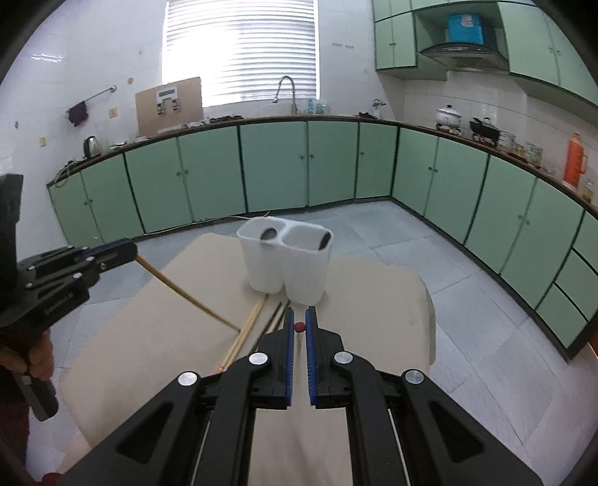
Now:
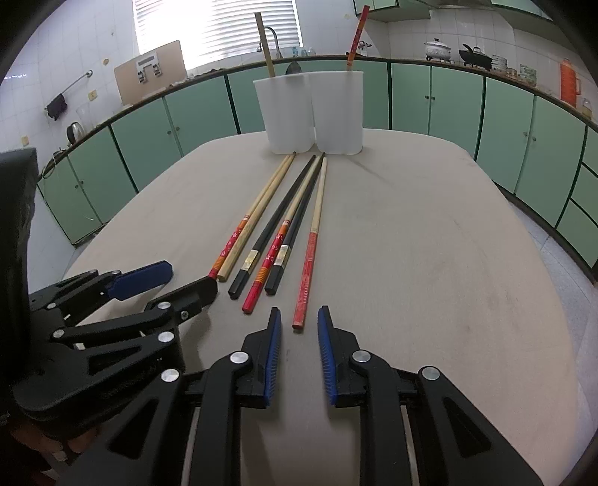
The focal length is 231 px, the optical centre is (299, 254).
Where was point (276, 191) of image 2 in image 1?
[243, 343]
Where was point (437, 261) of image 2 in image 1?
[322, 427]
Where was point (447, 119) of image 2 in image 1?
[445, 194]
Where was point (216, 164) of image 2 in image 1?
[207, 283]
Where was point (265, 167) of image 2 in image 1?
[241, 308]
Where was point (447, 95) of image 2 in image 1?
[450, 170]
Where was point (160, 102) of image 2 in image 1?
[174, 141]
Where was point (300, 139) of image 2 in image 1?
[271, 285]
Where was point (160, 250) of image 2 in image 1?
[165, 371]
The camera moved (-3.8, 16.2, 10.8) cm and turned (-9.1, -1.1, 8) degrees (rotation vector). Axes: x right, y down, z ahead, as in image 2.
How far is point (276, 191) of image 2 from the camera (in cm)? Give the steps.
Match in image 1: (243, 343)
Lens distortion: too large to triangulate
Depth by eye ≈ 24.0 cm
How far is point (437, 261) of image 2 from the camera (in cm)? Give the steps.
Match in image 1: (322, 427)
Lens distortion: too large to triangulate
Depth by eye ≈ 14.2 cm
